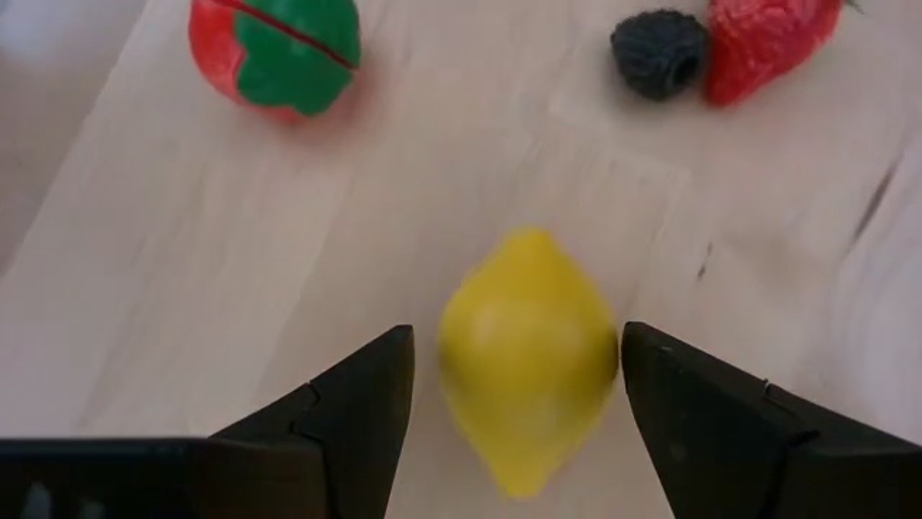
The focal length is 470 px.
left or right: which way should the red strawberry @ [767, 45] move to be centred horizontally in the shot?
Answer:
Left.
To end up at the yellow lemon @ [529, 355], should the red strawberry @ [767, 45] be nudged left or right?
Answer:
Left.
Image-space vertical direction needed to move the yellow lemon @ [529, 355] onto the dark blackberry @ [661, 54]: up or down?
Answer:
Up.
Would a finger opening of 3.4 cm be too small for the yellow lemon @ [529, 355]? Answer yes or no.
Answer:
Yes.
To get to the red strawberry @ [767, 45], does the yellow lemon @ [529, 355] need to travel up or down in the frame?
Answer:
Up.
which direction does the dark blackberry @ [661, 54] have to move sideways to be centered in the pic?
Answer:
Left.
